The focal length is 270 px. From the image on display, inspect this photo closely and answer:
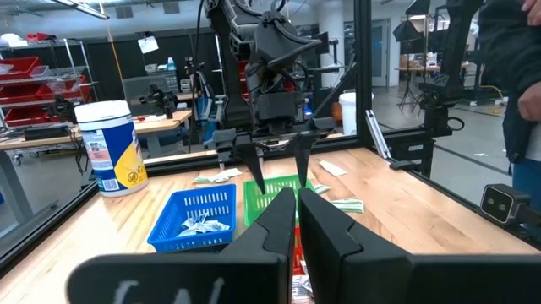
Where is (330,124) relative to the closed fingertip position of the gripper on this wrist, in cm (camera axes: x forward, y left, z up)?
(29.2, -7.5, 6.3)

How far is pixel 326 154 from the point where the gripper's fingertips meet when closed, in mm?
659

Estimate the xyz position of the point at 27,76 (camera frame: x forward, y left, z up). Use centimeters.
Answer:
(271.2, 245.7, 78.6)

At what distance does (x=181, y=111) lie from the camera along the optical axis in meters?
2.13

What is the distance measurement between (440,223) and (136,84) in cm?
230.5

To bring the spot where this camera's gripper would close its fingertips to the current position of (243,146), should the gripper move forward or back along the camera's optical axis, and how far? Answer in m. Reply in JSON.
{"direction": "forward", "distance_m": 0.269}

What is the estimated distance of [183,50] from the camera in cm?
345.0

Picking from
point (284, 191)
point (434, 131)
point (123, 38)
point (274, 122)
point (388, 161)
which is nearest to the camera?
point (284, 191)

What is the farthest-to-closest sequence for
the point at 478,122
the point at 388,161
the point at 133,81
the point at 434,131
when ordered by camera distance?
the point at 478,122 > the point at 133,81 > the point at 434,131 > the point at 388,161

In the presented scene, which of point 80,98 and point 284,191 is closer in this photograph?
point 284,191

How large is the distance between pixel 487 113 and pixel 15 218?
574.0cm

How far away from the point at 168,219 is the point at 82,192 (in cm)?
33.2

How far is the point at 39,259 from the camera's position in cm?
41.4

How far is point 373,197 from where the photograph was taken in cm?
50.1

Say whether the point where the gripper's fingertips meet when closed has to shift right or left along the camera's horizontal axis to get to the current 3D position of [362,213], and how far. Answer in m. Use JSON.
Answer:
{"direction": "right", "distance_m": 0.138}

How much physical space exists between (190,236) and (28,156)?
4.97m

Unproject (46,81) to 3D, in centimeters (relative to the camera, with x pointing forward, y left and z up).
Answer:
(273.1, 228.9, 74.1)

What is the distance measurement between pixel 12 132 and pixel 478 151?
13.148 ft

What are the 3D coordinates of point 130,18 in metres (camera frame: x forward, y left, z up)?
(3.482, 1.827, 1.757)

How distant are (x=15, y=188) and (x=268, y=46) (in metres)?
2.64

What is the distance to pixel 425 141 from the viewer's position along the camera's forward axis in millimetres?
774

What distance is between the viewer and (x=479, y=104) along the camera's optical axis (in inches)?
163.27

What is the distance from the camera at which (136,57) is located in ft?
10.88

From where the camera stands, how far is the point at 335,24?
361.4 centimetres

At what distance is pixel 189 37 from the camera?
11.316 ft

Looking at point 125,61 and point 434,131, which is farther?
point 125,61

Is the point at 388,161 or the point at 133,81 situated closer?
the point at 388,161
